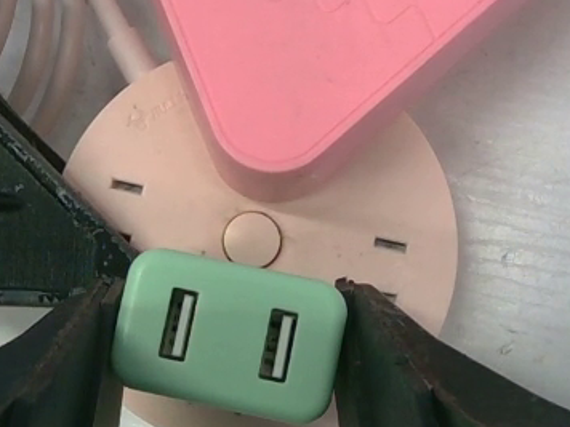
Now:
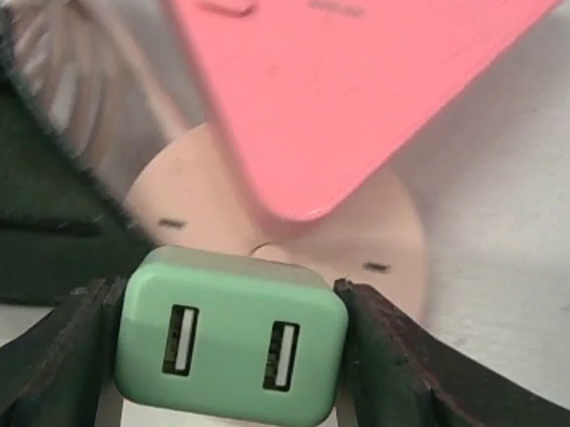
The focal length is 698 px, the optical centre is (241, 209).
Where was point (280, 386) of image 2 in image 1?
moved
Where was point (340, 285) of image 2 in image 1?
on the gripper
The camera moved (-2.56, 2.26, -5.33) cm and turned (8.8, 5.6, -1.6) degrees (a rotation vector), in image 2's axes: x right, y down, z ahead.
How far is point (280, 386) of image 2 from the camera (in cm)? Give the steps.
Match in image 1: it moved, so can't triangulate
Depth by eye ≈ 12.1 cm
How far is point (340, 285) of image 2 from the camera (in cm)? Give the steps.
Match in image 1: it moves with the camera, so can't triangulate
Depth by eye ≈ 13.9 cm
